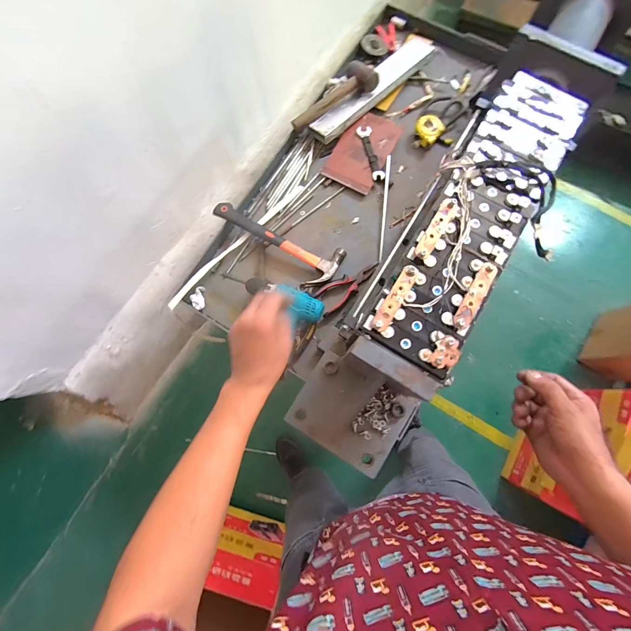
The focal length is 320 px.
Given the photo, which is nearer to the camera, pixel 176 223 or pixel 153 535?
pixel 153 535

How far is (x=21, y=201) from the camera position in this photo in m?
0.853

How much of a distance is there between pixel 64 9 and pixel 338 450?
43.84 inches

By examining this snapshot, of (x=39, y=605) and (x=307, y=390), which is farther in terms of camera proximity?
(x=39, y=605)

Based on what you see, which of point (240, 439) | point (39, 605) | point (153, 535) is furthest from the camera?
point (39, 605)

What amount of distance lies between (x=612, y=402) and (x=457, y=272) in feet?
2.999

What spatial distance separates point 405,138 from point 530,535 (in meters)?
0.866

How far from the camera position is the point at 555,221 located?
4.882 ft

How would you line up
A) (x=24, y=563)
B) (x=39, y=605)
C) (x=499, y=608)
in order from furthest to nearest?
(x=24, y=563) > (x=39, y=605) > (x=499, y=608)

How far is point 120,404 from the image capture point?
1324mm

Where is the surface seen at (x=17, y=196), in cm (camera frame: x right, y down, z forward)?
(-78.9, -31.5, 83.8)

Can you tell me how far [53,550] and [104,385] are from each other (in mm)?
636

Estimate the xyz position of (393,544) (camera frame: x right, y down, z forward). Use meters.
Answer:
(0.070, 0.207, 0.287)

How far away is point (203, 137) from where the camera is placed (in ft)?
3.690

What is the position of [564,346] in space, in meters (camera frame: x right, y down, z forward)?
(1.117, 0.141, 1.419)

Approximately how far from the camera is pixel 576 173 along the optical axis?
69.21 inches

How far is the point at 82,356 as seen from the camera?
47.45 inches

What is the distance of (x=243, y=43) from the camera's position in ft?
3.470

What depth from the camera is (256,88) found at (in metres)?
1.206

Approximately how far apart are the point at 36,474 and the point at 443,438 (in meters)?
1.783

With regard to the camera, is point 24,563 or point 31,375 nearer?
point 31,375

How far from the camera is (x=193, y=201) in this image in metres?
1.269

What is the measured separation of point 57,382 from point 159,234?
678 millimetres
